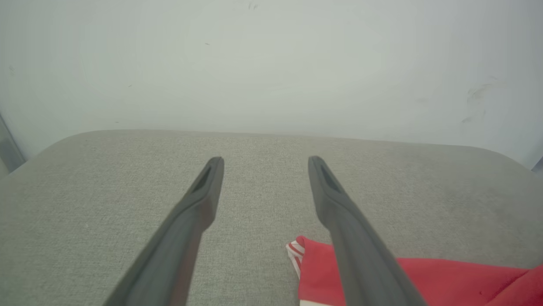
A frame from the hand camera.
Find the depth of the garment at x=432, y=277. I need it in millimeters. The camera is separated from the garment at x=432, y=277 by 225 mm.
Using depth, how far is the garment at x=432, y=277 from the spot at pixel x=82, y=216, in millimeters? The direct distance between the garment at x=432, y=277 and the spot at pixel x=82, y=216 works out to 414 mm.
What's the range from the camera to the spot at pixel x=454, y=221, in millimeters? The spot at pixel x=454, y=221 lies at roughly 305 mm from the camera.
